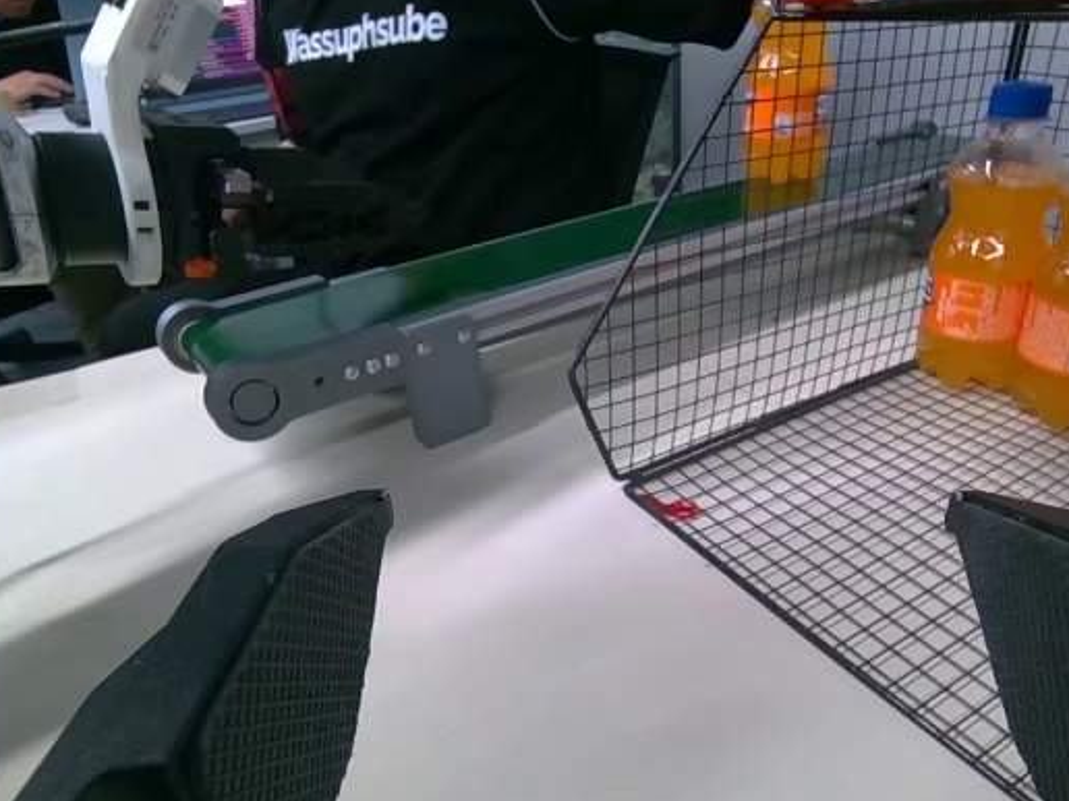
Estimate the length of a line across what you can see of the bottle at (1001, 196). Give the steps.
Actual size: about 15.7 cm
Endpoints: (959, 386), (1027, 81)
Size in the image = sqrt((1027 - 959)^2 + (386 - 81)^2) = 312 px
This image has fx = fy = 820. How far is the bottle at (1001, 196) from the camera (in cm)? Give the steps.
Distance = focal length * actual size / size in the image = 820 * 15.7 / 312 = 41.3 cm
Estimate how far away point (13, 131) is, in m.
0.28
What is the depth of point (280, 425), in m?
0.38
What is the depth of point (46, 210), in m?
0.30
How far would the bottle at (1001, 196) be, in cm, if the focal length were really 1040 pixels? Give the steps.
Distance = focal length * actual size / size in the image = 1040 * 15.7 / 312 = 52.3 cm
